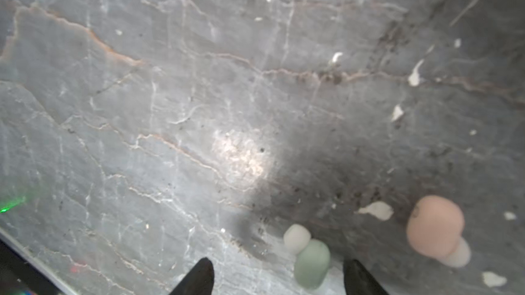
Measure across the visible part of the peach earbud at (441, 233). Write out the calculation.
True size ≈ 2.0 cm
Opposite edges: (431, 257), (455, 203)
Size in pixels = √((455 - 431)² + (257 - 203)²) = 59 px
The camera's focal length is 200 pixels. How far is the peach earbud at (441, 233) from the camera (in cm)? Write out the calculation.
Distance from the camera = focal length × true size / size in pixels = 200 × 2.0 / 59 = 6.8 cm
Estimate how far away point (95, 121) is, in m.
0.12
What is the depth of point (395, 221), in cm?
8.7
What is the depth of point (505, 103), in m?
0.07
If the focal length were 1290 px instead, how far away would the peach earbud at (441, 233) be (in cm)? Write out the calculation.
Distance from the camera = focal length × true size / size in pixels = 1290 × 2.0 / 59 = 43.7 cm
